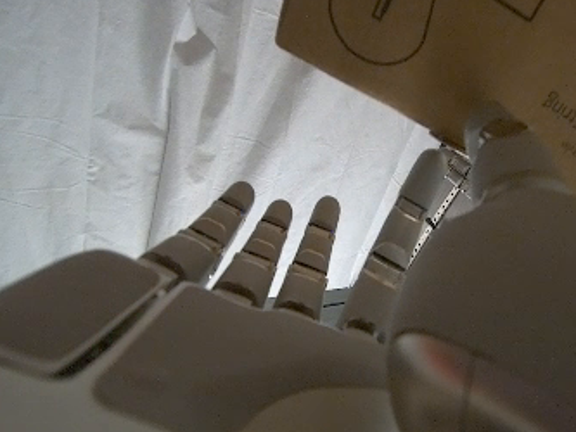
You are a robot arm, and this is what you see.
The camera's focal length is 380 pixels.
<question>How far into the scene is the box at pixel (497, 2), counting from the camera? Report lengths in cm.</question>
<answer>11.9 cm</answer>
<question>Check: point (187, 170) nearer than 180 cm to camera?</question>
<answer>Yes</answer>
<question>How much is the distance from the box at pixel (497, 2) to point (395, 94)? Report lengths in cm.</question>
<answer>4.3 cm</answer>
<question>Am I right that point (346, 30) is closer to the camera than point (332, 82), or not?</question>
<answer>Yes</answer>
